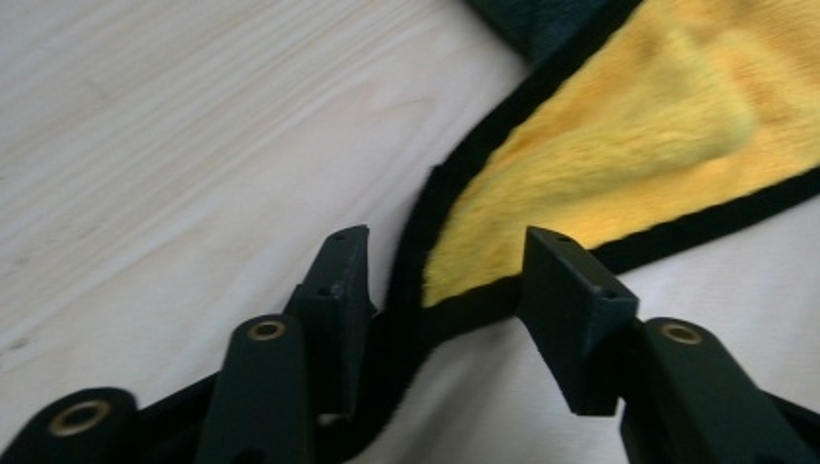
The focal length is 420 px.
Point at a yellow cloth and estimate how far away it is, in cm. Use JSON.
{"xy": [675, 128], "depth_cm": 12.5}
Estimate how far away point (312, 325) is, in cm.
7.2
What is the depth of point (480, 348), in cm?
11.6
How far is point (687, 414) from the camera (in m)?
0.051
